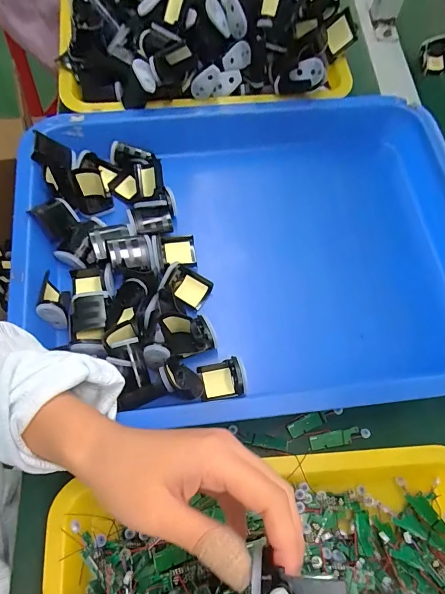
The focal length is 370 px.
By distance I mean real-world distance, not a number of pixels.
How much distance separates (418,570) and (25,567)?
293 millimetres

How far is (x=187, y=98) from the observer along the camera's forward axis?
0.461 meters

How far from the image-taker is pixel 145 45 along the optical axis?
44.5cm

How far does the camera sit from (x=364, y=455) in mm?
267

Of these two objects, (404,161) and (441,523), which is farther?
(404,161)

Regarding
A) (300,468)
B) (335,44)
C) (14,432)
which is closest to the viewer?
(14,432)

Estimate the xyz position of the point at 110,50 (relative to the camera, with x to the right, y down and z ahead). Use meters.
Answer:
(-0.121, -0.251, 0.471)

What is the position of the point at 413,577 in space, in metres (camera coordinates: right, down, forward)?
(0.141, 0.207, 0.230)

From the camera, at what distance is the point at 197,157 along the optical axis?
1.528 feet

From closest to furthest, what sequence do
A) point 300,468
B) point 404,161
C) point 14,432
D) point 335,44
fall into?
point 14,432
point 300,468
point 404,161
point 335,44

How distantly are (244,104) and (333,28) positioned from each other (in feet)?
0.446

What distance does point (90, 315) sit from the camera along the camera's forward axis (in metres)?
0.328

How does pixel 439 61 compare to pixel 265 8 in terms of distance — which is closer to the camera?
pixel 265 8

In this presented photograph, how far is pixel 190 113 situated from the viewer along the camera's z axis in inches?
17.50

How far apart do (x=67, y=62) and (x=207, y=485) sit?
0.490m

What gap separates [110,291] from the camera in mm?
351

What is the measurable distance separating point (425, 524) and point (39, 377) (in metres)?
0.305

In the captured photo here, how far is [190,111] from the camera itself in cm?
44.5

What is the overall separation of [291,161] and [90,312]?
296 mm

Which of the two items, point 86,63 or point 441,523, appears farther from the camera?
point 86,63

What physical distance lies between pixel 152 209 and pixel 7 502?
1.073ft

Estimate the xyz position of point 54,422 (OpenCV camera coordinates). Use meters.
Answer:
(-0.096, 0.074, 0.198)

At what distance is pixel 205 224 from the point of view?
53.0 cm
